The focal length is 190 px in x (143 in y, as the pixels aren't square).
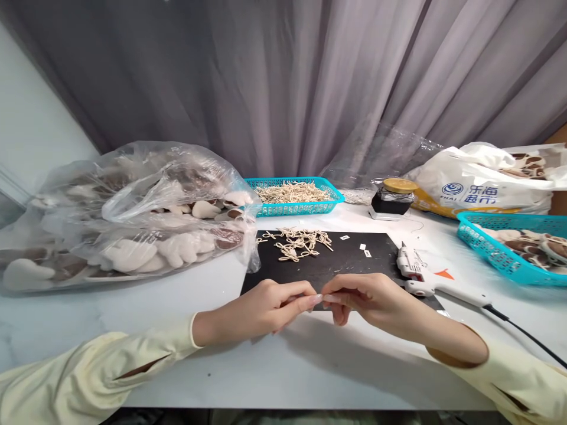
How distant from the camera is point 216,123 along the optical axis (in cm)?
53.9

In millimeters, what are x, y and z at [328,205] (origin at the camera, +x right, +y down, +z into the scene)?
(116, -22, 472)

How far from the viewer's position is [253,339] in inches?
8.95

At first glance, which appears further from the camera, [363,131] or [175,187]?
[363,131]

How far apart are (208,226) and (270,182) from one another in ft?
1.04

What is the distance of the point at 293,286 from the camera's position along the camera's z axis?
0.20 meters

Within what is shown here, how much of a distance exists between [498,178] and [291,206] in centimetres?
41.7

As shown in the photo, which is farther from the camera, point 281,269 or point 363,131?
point 363,131

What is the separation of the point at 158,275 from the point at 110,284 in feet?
0.21

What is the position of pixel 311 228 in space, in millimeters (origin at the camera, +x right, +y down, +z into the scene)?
(64, 48, 428)

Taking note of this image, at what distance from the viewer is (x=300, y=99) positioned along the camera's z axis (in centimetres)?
45.2

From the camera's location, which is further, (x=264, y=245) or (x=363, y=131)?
(x=363, y=131)

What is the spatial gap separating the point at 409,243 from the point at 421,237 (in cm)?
4.5

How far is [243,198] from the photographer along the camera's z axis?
0.41 metres

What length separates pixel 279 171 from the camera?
63.8 cm

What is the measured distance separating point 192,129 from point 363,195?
56.9 cm

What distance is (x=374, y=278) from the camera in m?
0.19

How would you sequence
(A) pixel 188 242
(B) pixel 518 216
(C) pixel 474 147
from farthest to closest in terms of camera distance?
(B) pixel 518 216 > (C) pixel 474 147 > (A) pixel 188 242

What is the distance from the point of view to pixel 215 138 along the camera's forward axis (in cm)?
57.4

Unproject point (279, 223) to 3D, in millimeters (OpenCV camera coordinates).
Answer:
(-9, 36, 450)

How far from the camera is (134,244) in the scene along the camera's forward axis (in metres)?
0.30

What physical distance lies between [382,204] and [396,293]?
0.34m

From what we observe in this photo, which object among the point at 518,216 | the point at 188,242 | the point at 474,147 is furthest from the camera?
the point at 518,216
